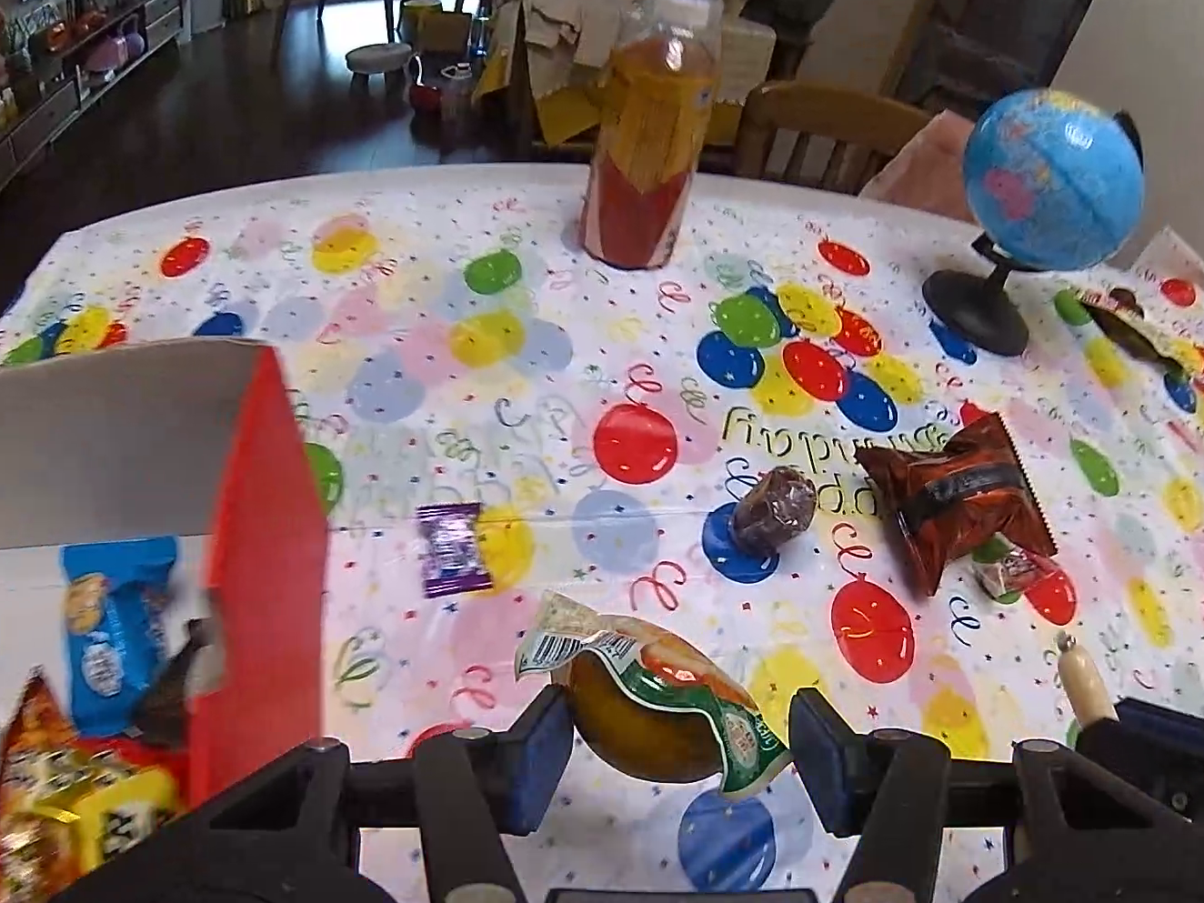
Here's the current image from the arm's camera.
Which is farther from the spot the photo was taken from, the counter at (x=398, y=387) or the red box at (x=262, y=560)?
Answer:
That's the counter.
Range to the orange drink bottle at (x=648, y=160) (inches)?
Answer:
About 14 inches from the camera.
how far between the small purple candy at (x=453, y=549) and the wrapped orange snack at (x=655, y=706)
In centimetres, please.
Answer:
I get 17 centimetres.
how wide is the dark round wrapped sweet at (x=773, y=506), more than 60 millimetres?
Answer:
no
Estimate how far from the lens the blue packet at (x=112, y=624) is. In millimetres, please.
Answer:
I'd estimate 187 millimetres.
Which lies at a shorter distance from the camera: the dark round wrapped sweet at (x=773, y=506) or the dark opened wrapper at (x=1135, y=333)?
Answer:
The dark round wrapped sweet, it seems.
